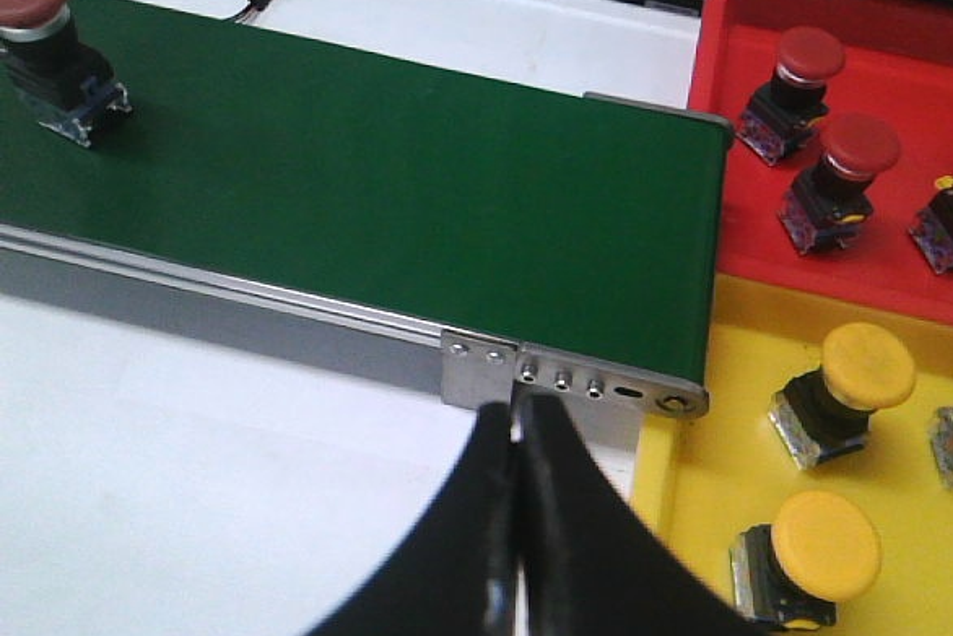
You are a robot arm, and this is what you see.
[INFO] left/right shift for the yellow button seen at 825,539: right 105 mm
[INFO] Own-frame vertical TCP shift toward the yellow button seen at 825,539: down
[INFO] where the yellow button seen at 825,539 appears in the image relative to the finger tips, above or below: below
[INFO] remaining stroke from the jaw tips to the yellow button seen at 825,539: 132 mm
